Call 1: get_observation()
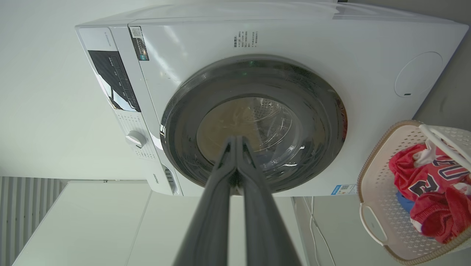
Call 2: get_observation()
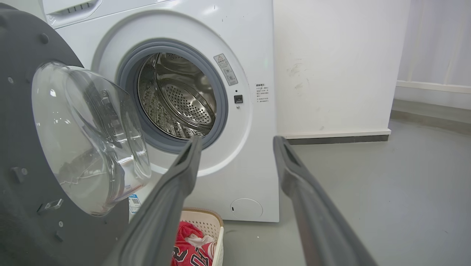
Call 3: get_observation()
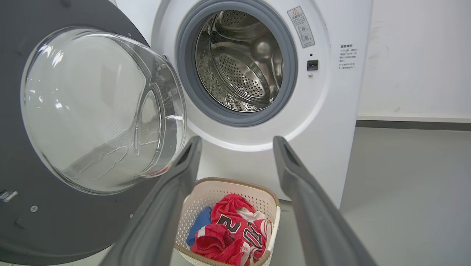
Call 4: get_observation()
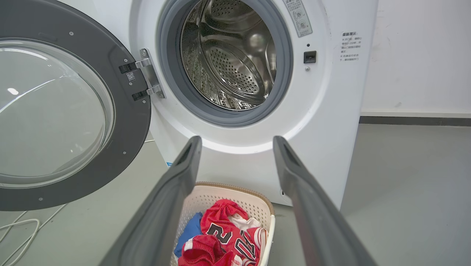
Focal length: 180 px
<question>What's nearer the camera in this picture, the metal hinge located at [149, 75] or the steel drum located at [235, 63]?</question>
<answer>The metal hinge.</answer>
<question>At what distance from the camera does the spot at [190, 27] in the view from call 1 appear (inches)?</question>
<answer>13.4 inches.</answer>
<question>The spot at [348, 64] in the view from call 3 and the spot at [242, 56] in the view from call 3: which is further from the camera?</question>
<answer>The spot at [242, 56] in the view from call 3.</answer>
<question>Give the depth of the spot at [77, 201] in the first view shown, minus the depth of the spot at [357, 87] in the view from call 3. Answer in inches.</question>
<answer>42.7 inches.</answer>
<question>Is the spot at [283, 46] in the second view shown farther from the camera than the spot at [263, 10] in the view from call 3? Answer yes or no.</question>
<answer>Yes.</answer>
